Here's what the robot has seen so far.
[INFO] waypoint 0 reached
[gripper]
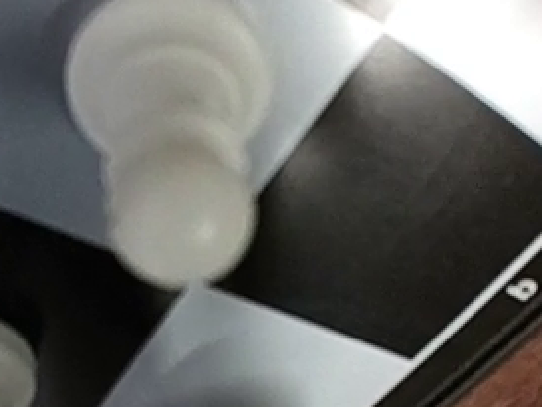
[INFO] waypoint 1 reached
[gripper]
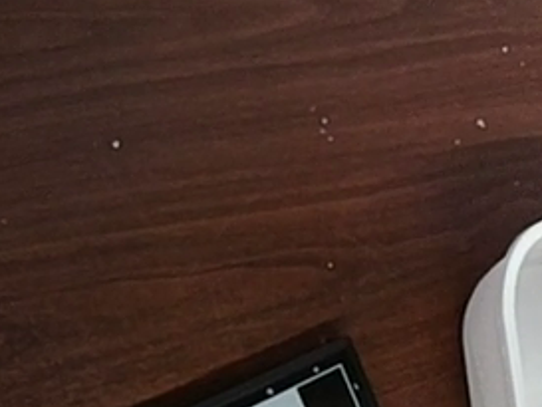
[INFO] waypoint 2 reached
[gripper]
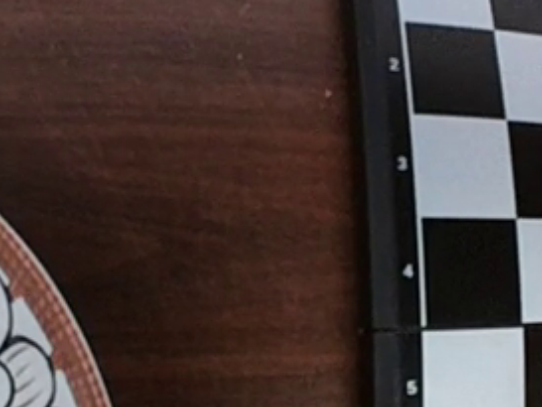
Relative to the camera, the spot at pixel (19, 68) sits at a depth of 20 centimeters.
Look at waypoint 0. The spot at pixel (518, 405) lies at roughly 12 centimeters from the camera.
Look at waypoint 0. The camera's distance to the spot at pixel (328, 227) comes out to 7 centimeters.
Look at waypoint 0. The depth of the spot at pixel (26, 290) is 6 centimeters.
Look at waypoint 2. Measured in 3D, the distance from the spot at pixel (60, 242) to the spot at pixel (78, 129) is 4 centimeters.
